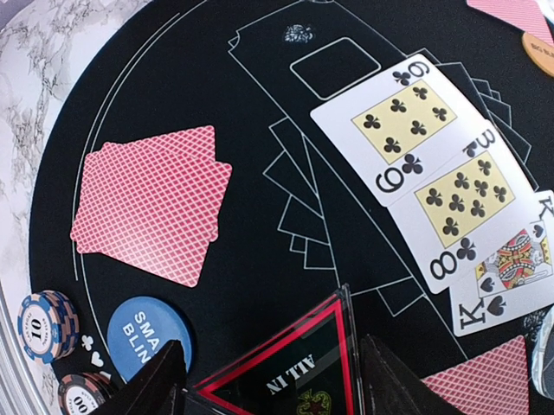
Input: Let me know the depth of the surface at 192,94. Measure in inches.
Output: The surface at 192,94 sits about 6 inches away.
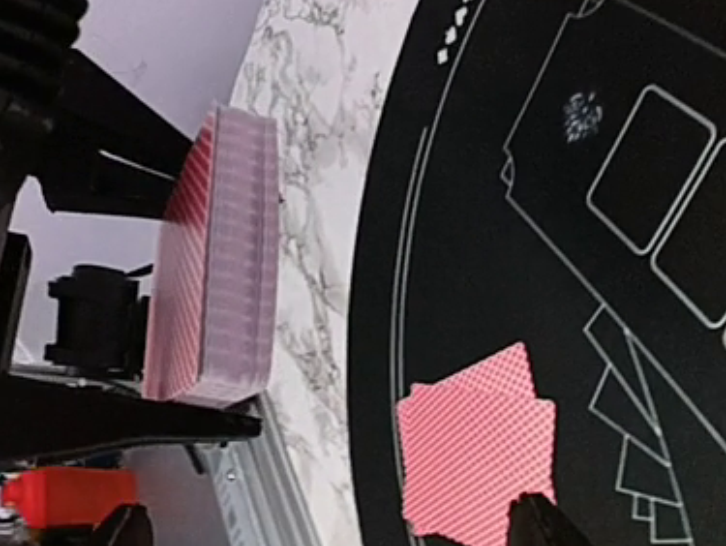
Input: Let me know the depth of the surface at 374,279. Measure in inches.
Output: The surface at 374,279 sits about 13 inches away.
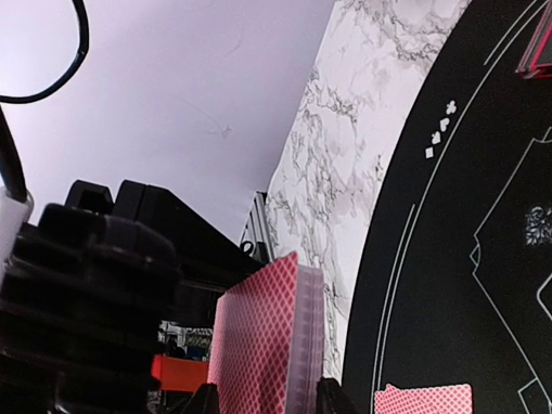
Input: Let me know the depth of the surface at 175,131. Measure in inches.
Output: The surface at 175,131 sits about 23 inches away.
